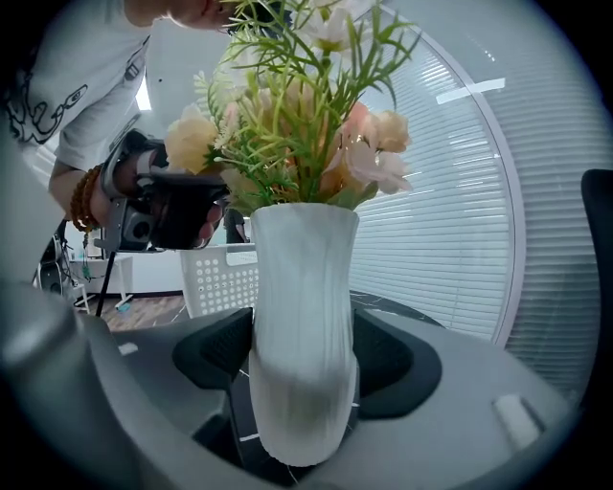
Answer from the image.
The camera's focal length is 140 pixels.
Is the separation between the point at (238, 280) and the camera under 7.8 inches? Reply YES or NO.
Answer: NO
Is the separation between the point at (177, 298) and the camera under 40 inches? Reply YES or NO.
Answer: NO
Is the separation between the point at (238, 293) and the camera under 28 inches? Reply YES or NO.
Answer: YES
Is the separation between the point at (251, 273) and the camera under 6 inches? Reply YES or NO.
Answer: NO
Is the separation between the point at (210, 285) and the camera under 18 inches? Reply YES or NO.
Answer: YES
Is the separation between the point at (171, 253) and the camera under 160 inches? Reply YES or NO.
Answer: YES
